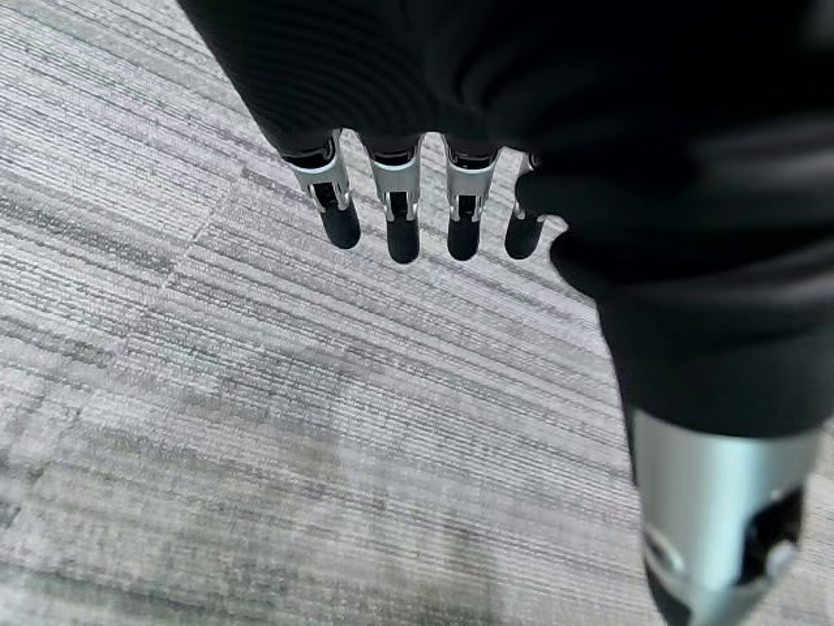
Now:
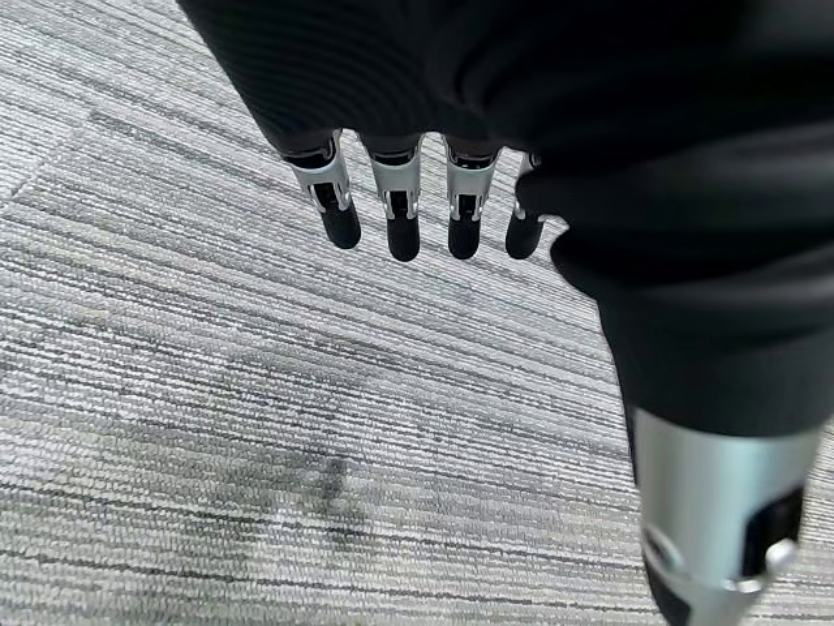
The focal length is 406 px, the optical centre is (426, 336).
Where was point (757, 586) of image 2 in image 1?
on the gripper
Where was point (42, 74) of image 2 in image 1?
[206, 135]
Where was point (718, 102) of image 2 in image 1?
on the gripper
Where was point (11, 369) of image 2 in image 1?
[200, 370]
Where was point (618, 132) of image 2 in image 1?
on the gripper
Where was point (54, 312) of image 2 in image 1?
[225, 330]
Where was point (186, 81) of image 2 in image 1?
hidden
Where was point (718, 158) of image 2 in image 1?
on the gripper
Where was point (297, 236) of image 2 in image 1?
[385, 275]
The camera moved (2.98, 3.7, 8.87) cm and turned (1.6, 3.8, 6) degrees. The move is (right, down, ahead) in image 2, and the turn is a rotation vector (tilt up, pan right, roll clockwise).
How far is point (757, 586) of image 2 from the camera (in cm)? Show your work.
Same point in image 1: it moves with the camera, so can't triangulate
Depth ≈ 7.2 cm
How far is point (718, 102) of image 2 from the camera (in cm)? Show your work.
Same point in image 1: it moves with the camera, so can't triangulate
Depth ≈ 4.5 cm
